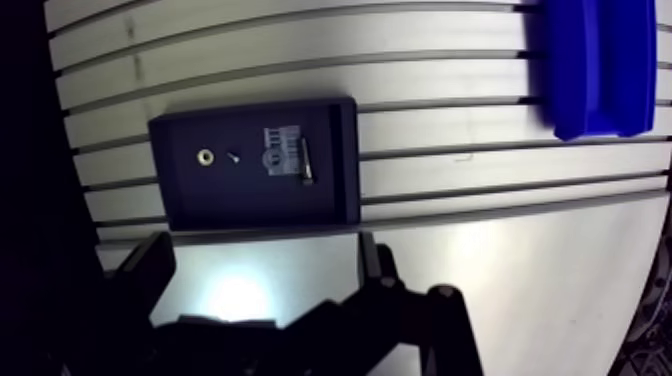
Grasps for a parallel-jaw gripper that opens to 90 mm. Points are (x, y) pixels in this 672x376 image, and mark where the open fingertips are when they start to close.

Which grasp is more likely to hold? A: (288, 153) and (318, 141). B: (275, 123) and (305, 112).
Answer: A

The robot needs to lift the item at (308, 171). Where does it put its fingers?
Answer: [[294, 155], [316, 152]]

